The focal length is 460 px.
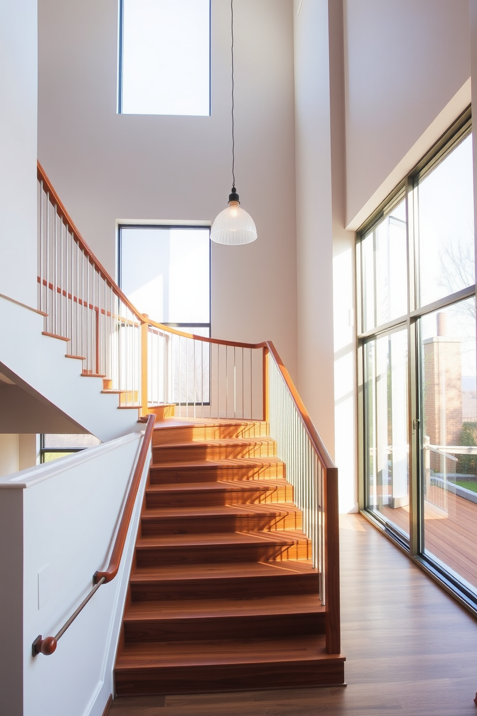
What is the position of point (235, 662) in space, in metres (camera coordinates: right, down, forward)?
(-0.01, 1.60, 2.40)

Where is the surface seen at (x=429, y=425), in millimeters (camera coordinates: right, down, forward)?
(1490, 527, 3566)

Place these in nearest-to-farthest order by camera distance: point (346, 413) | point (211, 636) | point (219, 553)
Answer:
point (211, 636)
point (219, 553)
point (346, 413)

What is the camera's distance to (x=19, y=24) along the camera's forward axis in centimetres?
333

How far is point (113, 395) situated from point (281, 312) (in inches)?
127

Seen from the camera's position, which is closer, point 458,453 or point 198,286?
point 458,453

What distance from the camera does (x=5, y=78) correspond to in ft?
10.2

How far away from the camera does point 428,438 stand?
3.58 meters

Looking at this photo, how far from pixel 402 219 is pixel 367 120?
3.62 feet

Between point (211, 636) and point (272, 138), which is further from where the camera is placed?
point (272, 138)

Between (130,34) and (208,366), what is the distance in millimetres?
5079

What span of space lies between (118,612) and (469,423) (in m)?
2.45

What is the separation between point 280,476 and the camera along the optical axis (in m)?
4.00

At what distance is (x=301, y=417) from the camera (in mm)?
3256

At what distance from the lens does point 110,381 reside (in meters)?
4.26

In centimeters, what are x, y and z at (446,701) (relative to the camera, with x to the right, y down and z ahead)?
(100, 165, 220)

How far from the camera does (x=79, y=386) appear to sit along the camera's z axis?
368 cm

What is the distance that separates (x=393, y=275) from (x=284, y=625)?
10.2ft

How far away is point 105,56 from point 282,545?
22.9 feet

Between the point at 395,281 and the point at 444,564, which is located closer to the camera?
the point at 444,564

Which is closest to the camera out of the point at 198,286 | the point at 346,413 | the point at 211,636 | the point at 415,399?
the point at 211,636

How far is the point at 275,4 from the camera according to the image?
686 cm

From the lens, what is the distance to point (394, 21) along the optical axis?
12.3ft
